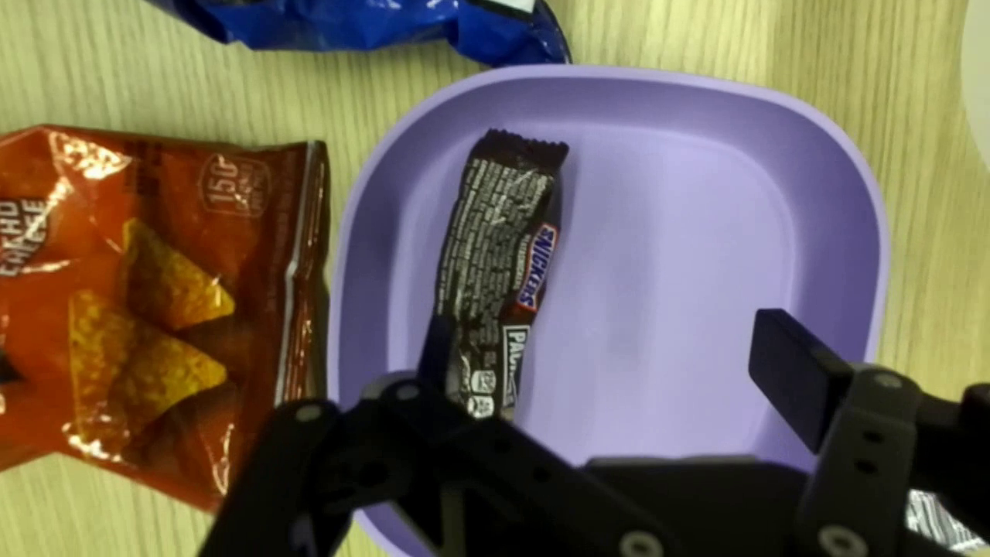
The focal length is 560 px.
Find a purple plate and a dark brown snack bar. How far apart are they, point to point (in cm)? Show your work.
Purple plate: at (727, 223), depth ≈ 21.2 cm
Dark brown snack bar: at (503, 229), depth ≈ 17.7 cm
Difference across the image ≈ 8.4 cm
Depth difference = 21.2 - 17.7 = 3.5 cm
Total distance = √(difference across the image² + depth difference²) = √(8.4² + 3.5²) = 9.1 cm
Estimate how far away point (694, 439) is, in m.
0.23
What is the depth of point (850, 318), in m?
0.20
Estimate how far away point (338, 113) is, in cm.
19.3
